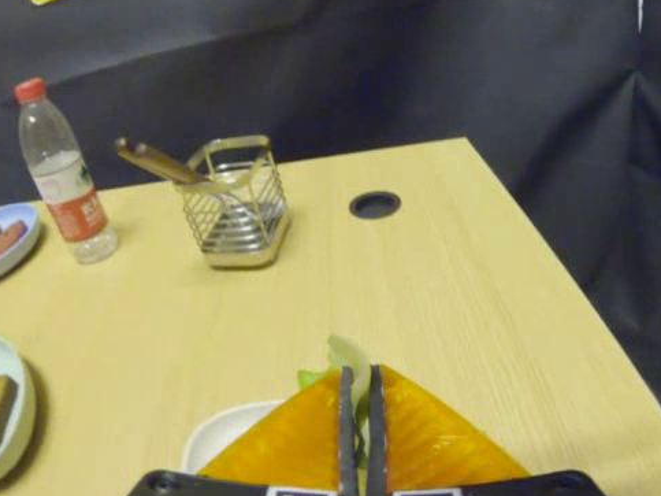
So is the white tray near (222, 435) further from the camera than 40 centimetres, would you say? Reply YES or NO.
NO

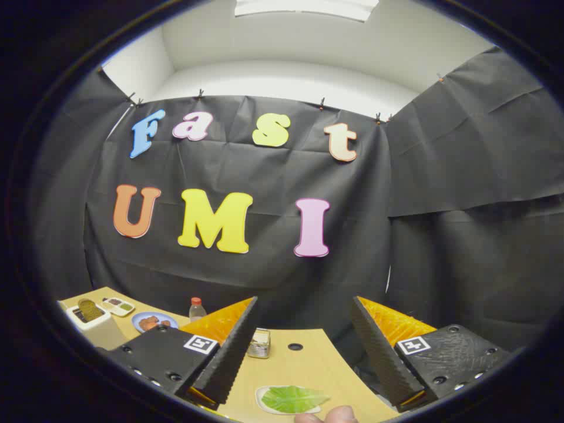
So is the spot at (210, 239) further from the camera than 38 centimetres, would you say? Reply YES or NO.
YES

